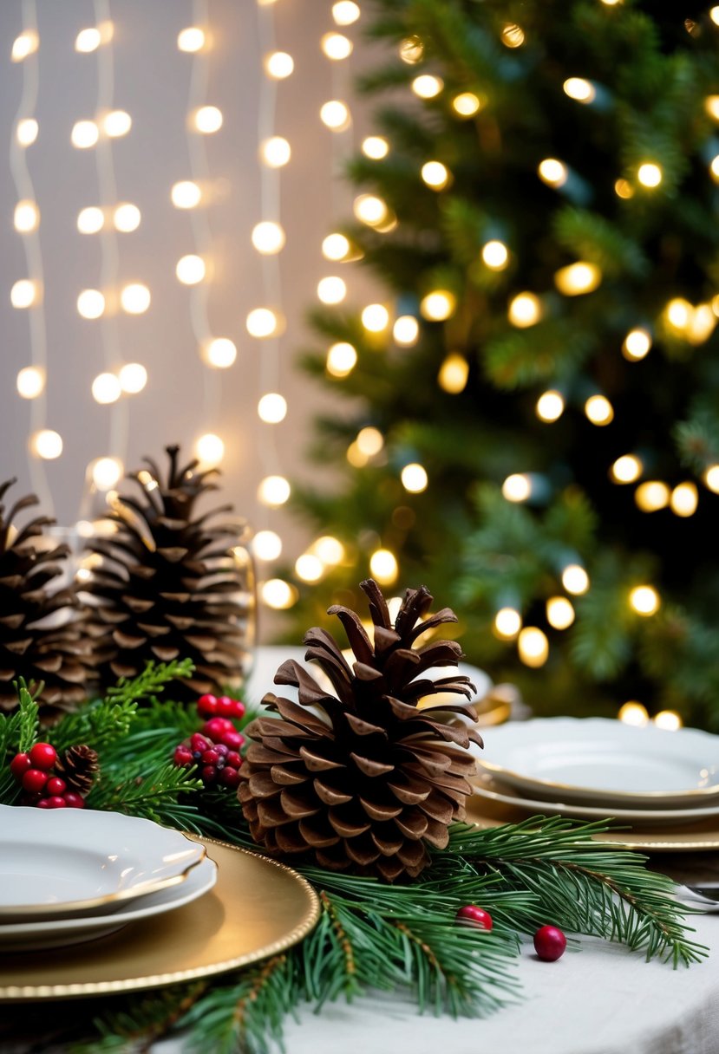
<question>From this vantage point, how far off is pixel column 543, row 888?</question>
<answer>76.7 cm.</answer>
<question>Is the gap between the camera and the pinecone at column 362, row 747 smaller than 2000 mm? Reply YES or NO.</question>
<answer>YES.</answer>
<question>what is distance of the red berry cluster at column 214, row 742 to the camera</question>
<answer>86.9 cm.</answer>
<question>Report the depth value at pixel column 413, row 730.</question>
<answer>78.7 cm.</answer>
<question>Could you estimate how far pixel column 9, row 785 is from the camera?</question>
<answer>80.4 cm.</answer>
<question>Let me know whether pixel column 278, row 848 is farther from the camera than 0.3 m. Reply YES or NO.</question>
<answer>YES.</answer>
